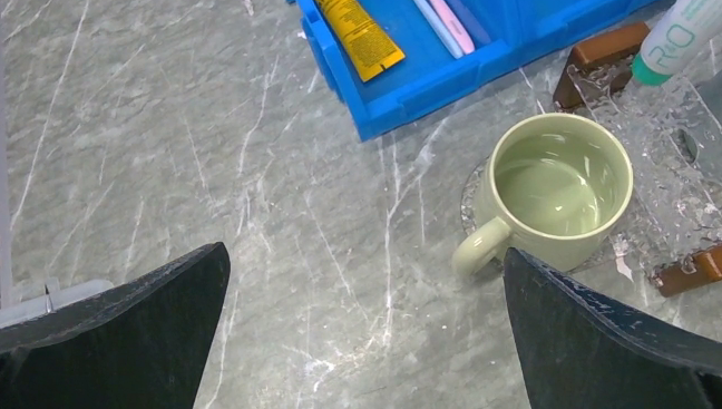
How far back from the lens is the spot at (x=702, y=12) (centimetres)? Approximately 24.7cm
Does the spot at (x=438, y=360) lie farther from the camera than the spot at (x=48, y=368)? Yes
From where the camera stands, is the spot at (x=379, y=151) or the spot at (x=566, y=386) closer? The spot at (x=566, y=386)
